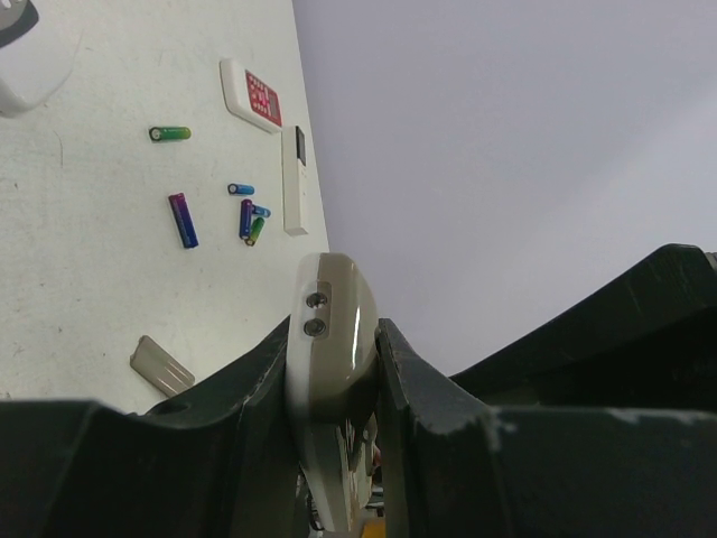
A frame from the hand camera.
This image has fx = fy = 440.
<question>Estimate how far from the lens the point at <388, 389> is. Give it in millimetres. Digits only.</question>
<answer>88</answer>
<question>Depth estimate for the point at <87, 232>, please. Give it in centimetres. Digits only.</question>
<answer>25.3</answer>
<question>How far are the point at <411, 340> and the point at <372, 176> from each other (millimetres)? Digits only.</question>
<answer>308</answer>
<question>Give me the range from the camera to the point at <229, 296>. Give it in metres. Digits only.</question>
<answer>0.411</answer>
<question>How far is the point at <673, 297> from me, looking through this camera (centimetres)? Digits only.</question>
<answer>12.1</answer>
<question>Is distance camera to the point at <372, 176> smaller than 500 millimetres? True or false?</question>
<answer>False</answer>
